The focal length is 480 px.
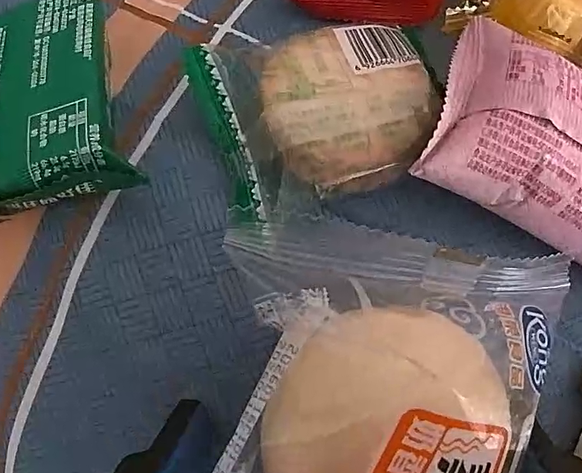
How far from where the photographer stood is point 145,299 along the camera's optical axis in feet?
0.405

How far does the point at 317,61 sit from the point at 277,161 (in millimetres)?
31

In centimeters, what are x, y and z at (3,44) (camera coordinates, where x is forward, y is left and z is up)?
(12.0, 9.1, 6.1)

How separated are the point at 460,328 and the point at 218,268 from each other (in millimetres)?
67

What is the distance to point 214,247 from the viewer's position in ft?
0.422

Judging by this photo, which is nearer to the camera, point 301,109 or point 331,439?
point 331,439

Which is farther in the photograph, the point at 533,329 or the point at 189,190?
the point at 189,190

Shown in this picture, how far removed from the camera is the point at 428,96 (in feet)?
0.412

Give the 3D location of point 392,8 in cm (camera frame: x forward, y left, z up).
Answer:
(14.5, -3.2, 7.8)

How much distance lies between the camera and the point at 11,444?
0.358ft

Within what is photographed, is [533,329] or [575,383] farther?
[575,383]

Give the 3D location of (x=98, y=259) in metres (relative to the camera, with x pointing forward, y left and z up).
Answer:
(0.126, 0.054, -0.005)

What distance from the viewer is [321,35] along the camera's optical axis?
130 mm

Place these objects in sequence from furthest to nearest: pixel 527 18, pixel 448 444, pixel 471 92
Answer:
pixel 527 18 > pixel 471 92 > pixel 448 444

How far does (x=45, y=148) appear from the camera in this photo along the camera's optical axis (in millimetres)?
111

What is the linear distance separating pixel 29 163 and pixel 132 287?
44mm

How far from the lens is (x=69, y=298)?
123 mm

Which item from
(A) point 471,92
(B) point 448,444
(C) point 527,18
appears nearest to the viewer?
(B) point 448,444

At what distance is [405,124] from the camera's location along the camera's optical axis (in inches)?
4.77

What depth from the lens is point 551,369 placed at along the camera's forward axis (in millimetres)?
122

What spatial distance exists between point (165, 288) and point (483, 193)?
8.6 centimetres

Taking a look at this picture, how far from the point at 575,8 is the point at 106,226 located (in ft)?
0.535
